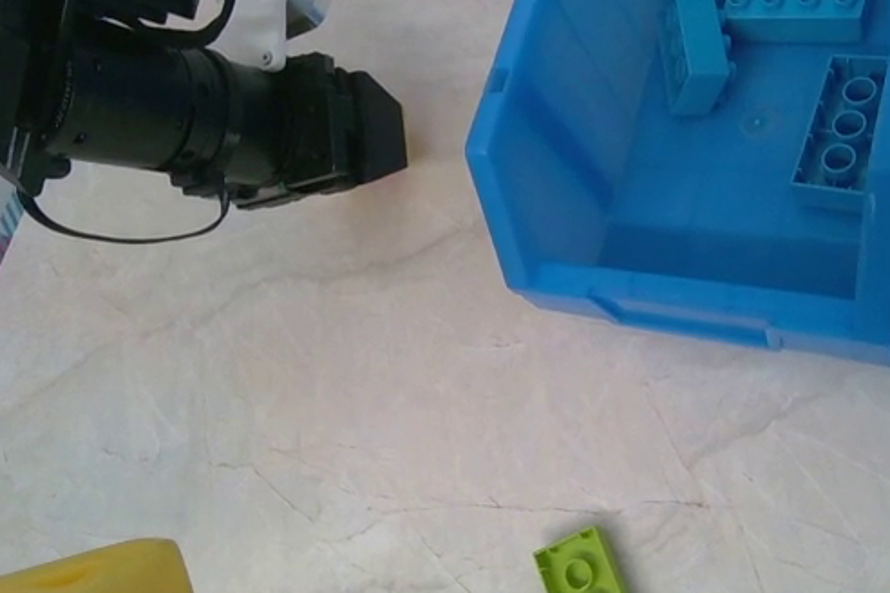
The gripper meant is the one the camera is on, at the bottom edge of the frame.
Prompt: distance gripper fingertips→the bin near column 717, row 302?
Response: 0.189 metres.

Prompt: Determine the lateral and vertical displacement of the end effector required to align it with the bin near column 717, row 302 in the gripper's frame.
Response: Right by 0.068 metres, then down by 0.044 metres.

